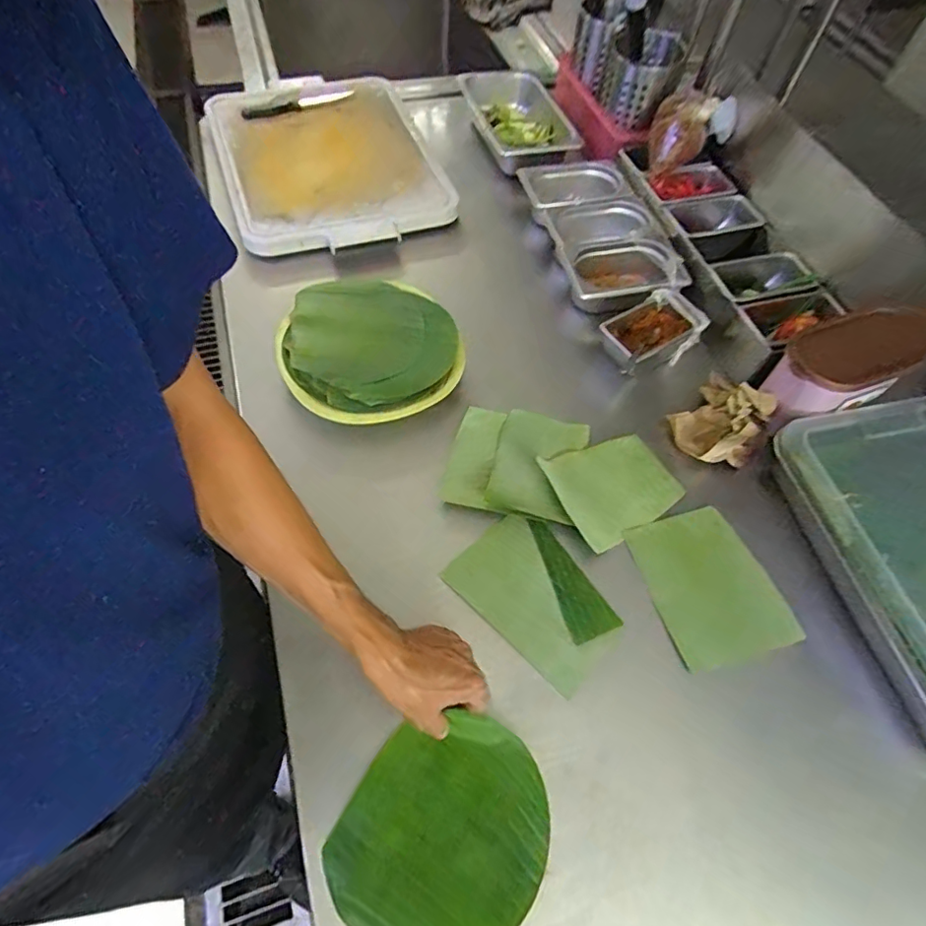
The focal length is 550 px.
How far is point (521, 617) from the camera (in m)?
0.589
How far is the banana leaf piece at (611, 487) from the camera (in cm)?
65.6
